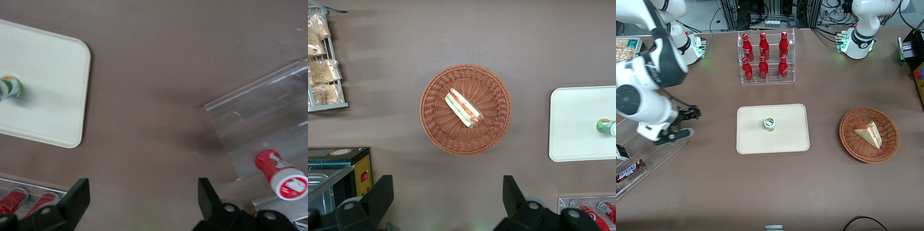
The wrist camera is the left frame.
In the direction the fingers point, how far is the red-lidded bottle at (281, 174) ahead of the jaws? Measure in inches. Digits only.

5.6

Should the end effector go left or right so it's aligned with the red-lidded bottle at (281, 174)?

right

